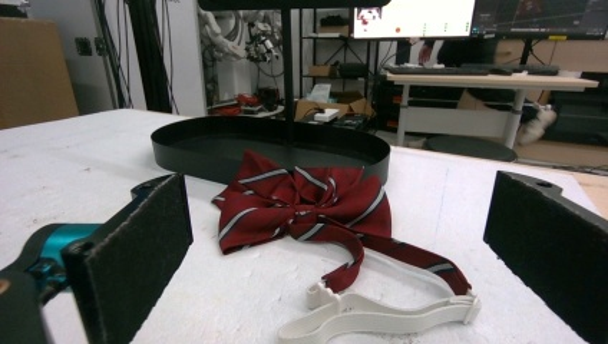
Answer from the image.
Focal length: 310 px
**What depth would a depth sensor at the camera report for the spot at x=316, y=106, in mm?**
2752 mm.

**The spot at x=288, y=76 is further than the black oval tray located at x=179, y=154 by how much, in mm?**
59 mm.

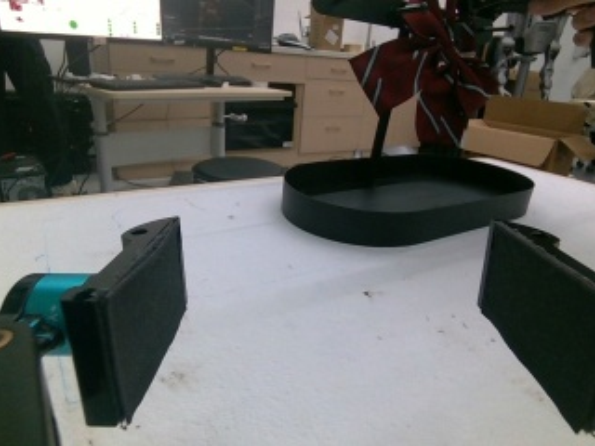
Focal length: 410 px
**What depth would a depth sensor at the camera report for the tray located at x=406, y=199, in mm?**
456 mm.

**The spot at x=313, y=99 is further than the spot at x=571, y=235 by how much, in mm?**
1960 mm.

